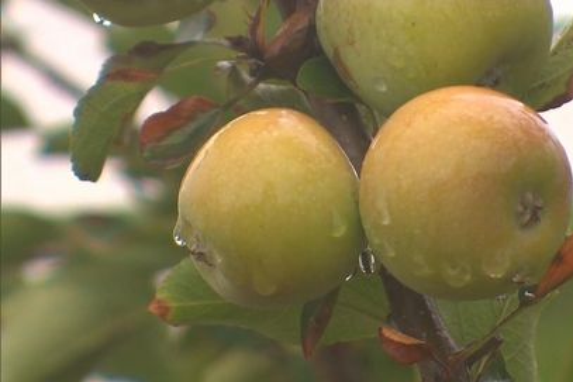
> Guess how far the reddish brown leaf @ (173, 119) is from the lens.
It's about 718 millimeters away.
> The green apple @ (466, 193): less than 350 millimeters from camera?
no
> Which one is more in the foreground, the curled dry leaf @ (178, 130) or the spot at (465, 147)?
The nearer one is the spot at (465, 147).
